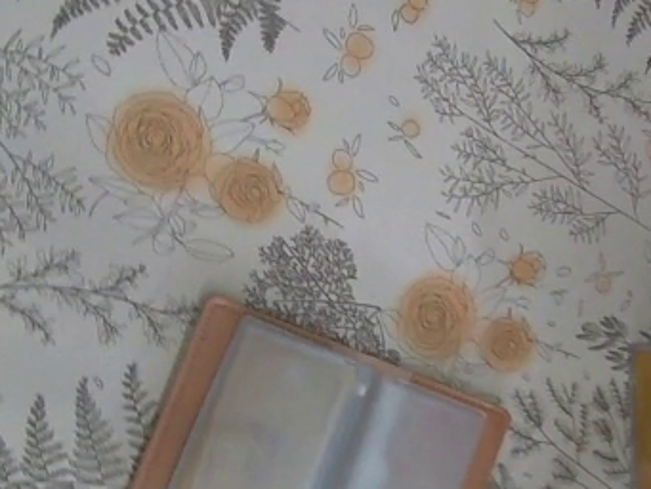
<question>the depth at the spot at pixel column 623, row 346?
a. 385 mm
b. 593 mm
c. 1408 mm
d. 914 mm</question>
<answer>a</answer>
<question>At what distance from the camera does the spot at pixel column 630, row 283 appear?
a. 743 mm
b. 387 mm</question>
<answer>b</answer>
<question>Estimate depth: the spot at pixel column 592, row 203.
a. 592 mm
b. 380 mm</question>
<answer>b</answer>
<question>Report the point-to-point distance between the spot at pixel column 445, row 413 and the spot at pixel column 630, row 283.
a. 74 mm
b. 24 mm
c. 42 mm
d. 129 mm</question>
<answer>d</answer>
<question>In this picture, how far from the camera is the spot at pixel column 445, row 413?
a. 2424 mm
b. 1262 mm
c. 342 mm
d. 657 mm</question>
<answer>c</answer>
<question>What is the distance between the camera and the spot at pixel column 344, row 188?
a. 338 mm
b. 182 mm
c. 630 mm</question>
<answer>a</answer>
